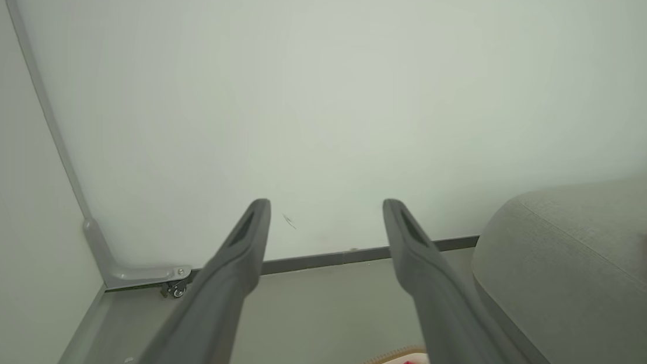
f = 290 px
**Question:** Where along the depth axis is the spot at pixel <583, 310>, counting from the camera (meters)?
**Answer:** ~0.428 m

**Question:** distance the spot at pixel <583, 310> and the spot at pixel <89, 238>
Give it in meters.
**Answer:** ~1.023 m

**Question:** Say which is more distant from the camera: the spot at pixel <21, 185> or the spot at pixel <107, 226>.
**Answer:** the spot at pixel <107, 226>

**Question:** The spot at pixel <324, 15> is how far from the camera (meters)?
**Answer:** ~0.609 m

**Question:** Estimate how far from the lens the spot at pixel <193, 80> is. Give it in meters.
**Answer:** ~0.624 m

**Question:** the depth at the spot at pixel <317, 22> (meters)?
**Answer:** ~0.613 m

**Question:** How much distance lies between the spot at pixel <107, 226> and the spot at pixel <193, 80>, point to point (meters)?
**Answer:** ~0.435 m

